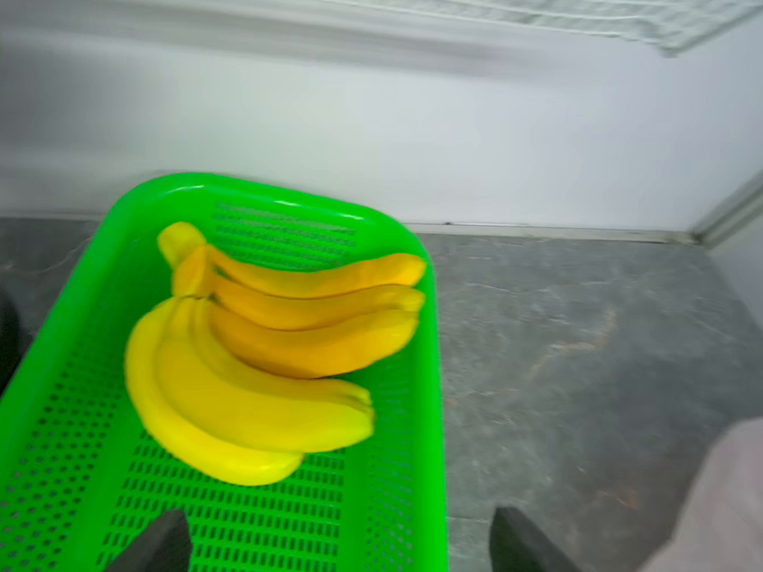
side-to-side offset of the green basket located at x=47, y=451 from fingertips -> left 0.181 meters
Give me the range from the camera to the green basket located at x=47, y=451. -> around 0.243 meters
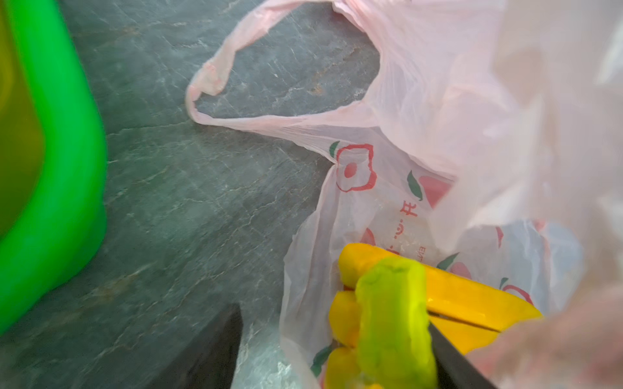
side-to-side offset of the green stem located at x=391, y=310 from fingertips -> right 0.025 meters
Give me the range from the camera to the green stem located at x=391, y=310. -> around 0.070 meters
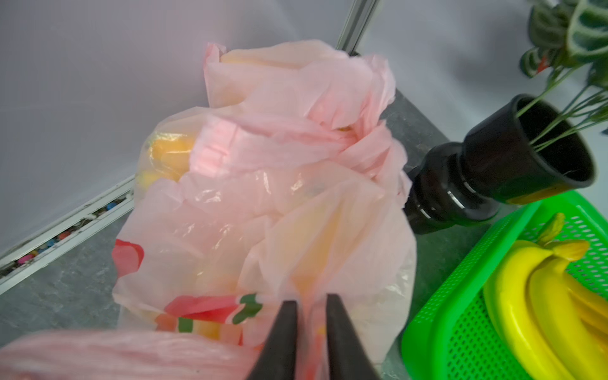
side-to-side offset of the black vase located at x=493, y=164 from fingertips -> right 0.180 meters
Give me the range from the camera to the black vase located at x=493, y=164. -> around 0.206 meters
